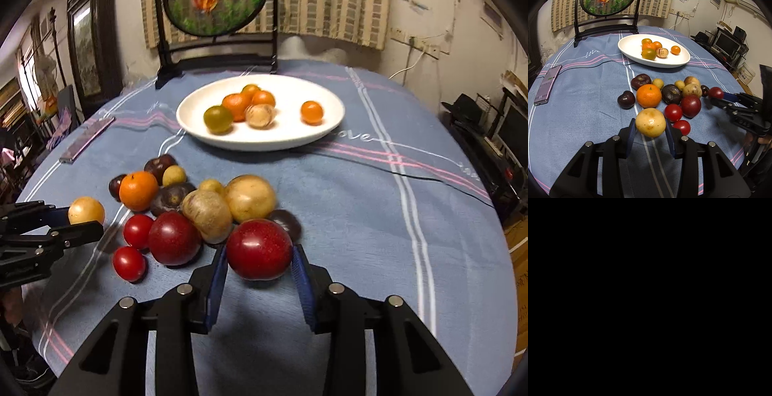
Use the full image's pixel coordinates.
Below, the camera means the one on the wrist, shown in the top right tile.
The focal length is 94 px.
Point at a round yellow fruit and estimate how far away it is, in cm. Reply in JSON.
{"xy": [650, 122], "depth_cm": 9.5}
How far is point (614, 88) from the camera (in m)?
0.18
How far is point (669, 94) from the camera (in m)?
0.17
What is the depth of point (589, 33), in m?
0.34
